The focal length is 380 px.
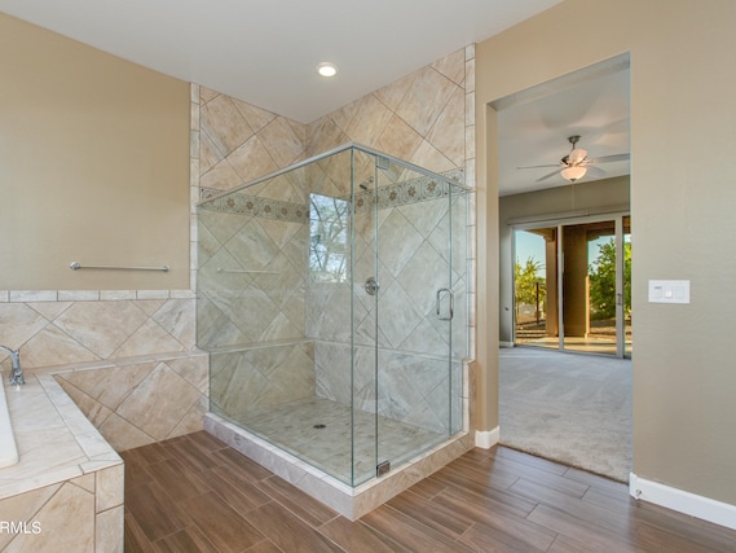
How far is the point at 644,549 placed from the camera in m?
1.60

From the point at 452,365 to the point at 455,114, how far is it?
1780 millimetres

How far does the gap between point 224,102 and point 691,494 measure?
4.10 metres

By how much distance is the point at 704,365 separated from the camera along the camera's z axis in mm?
1812

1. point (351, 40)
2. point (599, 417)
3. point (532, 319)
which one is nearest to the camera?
point (351, 40)

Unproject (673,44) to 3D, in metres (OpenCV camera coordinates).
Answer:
(1.50, -1.14, 1.92)

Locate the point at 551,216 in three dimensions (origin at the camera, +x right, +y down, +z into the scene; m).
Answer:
(3.13, -1.02, 6.61)

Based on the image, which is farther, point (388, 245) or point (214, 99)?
point (214, 99)

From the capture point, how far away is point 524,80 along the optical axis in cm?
246

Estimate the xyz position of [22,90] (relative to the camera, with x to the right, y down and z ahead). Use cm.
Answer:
(-219, -118, 240)

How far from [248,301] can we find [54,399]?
144 cm

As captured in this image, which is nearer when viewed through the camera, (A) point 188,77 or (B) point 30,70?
(B) point 30,70

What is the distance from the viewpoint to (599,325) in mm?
6243

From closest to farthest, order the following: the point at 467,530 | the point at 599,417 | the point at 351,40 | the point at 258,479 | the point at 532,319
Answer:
the point at 467,530 < the point at 258,479 < the point at 351,40 < the point at 599,417 < the point at 532,319

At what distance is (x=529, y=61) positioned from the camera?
2.44m

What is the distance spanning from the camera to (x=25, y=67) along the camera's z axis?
7.92 ft

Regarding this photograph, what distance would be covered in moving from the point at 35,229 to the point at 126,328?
0.84 metres

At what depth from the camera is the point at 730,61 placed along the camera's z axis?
1.77 meters

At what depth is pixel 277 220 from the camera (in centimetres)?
303

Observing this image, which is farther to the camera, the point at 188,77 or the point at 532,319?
the point at 532,319

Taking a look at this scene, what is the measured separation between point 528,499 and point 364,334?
1199 millimetres

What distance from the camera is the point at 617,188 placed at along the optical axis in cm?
594

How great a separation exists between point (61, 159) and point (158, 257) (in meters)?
0.87
